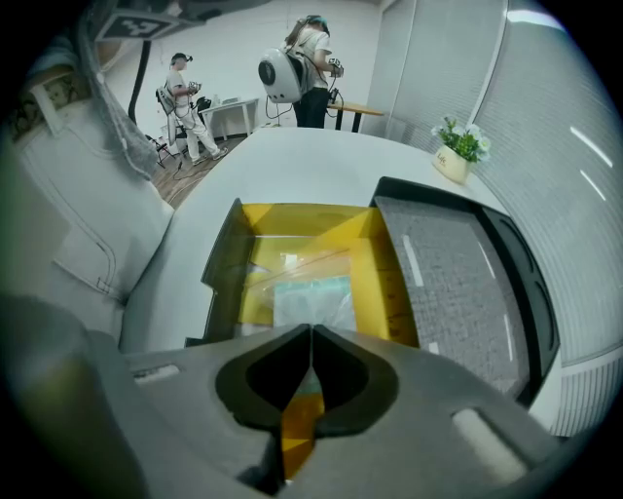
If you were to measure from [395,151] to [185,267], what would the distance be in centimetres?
56.7

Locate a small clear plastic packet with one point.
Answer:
[314, 291]

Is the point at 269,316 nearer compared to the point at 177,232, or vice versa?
the point at 269,316

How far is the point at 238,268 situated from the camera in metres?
0.123

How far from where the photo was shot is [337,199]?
0.206 meters

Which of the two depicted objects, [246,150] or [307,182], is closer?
[307,182]

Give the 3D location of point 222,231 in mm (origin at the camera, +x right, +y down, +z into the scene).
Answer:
(-65, -14, 97)

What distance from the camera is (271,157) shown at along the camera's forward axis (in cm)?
27.6

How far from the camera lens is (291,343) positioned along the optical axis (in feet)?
0.267

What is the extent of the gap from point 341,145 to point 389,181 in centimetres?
32.1

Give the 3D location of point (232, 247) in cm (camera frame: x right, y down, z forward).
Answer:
(-6.5, -0.3, 11.1)

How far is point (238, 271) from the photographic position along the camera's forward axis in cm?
12.1

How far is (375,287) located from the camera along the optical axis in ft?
0.421

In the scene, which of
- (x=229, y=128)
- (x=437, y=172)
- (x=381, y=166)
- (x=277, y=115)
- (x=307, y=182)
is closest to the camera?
(x=307, y=182)

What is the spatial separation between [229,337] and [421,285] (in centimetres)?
14.0

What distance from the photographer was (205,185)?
21.7cm

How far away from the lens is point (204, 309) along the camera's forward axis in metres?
0.115

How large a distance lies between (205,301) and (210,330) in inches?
2.12
